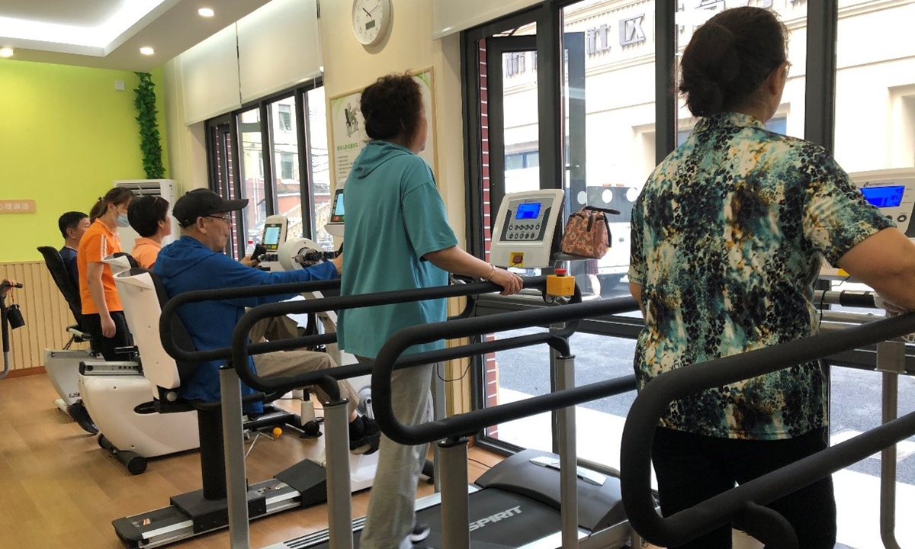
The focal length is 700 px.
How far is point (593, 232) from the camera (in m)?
2.521
